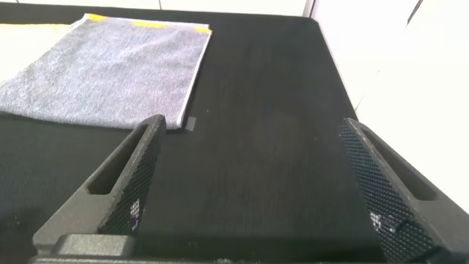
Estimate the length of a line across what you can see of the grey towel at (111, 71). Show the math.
Physical size ≈ 32.7 cm
Edge pixels: (30, 64), (195, 79)
Size in the image = √((195 - 30)² + (79 - 64)²) = 166 px
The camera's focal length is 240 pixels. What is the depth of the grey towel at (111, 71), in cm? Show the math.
Depth = focal length × physical size / size in the image = 240 × 32.7 / 166 = 47.3 cm
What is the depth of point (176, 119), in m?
0.39
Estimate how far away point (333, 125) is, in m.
0.41
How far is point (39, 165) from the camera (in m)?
0.34
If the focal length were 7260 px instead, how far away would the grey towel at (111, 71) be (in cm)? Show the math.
Depth = focal length × physical size / size in the image = 7260 × 32.7 / 166 = 1430.1 cm
